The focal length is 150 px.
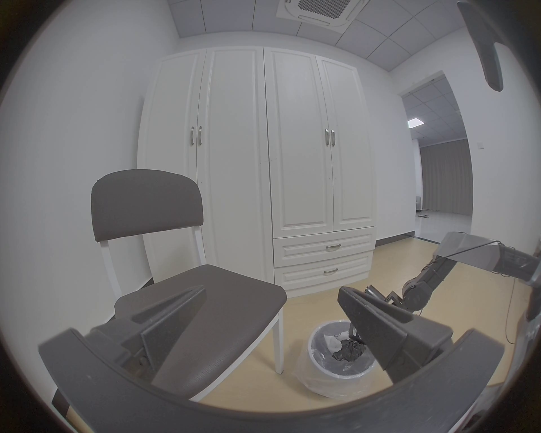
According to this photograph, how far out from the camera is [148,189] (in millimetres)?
375

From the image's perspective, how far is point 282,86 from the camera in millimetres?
725

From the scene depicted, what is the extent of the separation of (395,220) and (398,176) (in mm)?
631

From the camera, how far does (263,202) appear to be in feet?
2.65

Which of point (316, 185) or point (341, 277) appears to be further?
point (341, 277)

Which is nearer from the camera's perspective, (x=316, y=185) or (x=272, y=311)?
(x=272, y=311)

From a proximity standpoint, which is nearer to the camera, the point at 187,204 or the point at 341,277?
the point at 187,204

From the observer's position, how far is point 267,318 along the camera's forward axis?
0.27 meters

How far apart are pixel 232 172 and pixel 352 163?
2.546 ft

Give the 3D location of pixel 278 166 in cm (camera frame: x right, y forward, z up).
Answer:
(4.6, 79.3, 28.3)

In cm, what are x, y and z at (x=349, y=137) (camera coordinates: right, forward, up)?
(54.0, 83.8, 53.8)

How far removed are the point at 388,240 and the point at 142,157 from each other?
107.91 inches

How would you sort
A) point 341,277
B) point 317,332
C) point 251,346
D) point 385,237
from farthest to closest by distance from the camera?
point 385,237 → point 341,277 → point 317,332 → point 251,346

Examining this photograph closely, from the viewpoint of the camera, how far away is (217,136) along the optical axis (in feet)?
2.35

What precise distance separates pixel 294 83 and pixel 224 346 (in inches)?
48.76

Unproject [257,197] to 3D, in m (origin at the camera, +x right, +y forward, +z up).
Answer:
(-0.068, 0.798, 0.107)

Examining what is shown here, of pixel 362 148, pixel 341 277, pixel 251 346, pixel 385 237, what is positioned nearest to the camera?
pixel 251 346

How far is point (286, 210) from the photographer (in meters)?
0.83

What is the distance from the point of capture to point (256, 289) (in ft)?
1.22

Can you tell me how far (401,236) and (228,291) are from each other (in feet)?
8.32

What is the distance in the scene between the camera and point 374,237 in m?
0.96

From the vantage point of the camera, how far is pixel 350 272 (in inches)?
38.36

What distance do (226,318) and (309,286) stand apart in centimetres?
82.2
